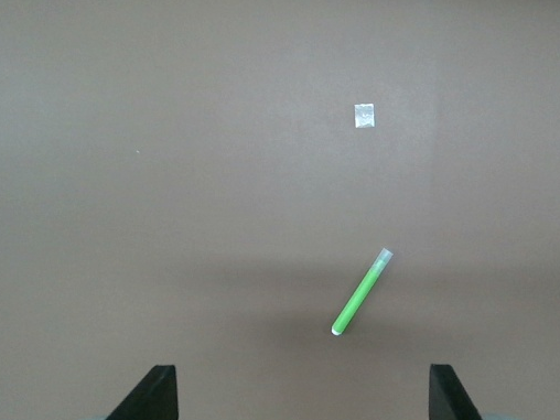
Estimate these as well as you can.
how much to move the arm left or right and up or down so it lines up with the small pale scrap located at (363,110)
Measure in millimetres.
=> right by 51 millimetres, up by 157 millimetres
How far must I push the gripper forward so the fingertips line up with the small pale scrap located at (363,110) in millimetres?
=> about 397 millimetres
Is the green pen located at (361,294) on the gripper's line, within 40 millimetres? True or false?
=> false
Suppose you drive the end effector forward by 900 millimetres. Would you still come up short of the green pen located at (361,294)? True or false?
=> false
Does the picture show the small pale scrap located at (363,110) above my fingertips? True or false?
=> true
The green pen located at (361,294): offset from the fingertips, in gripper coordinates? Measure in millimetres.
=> right by 49 millimetres, down by 80 millimetres, forward by 388 millimetres
